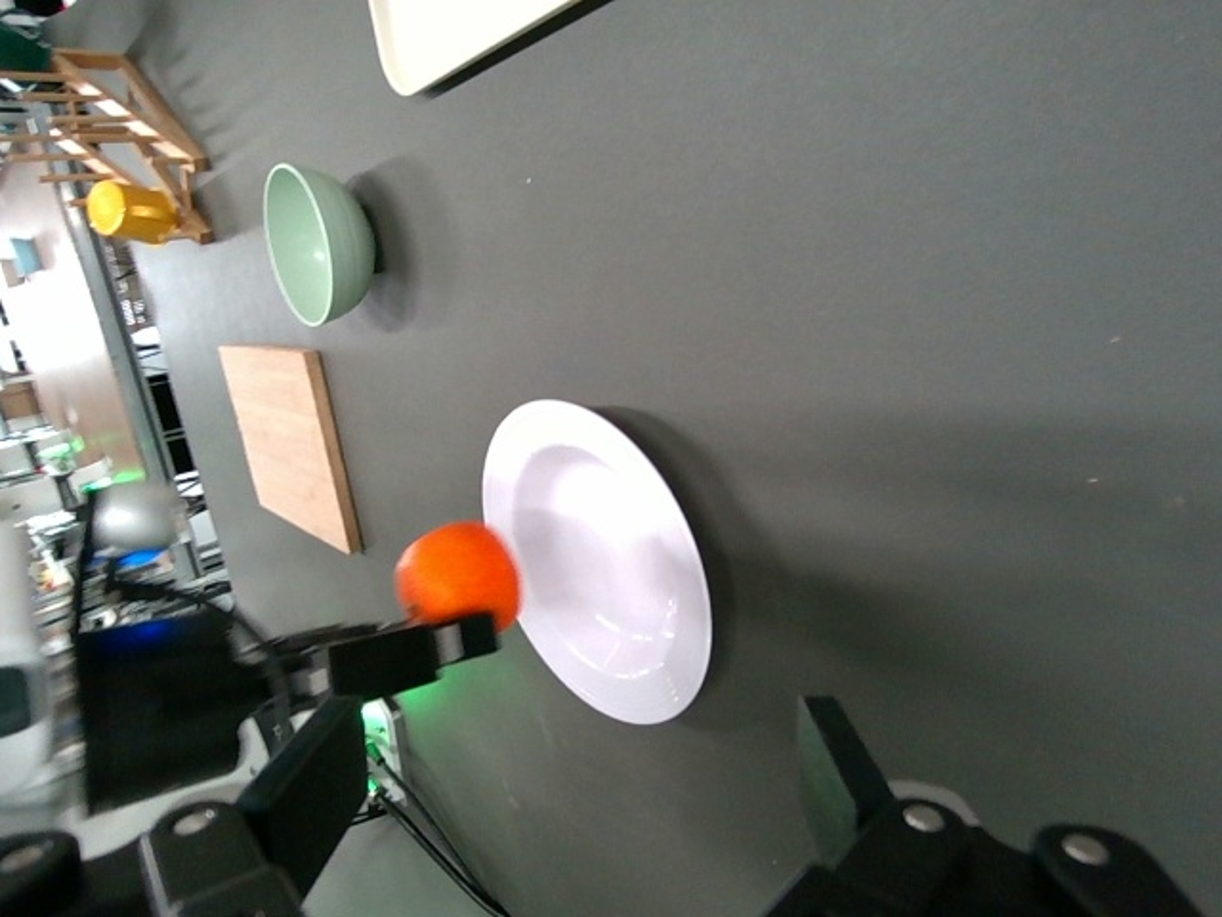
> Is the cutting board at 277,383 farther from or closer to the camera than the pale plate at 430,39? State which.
Farther.
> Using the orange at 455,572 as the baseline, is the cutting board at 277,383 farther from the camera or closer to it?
Farther.
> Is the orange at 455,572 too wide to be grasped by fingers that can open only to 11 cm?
Nope.
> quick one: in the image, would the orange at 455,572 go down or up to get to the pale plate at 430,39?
Up.
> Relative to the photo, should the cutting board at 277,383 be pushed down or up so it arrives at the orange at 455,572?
Down.
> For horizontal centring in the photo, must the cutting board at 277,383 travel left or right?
Right.
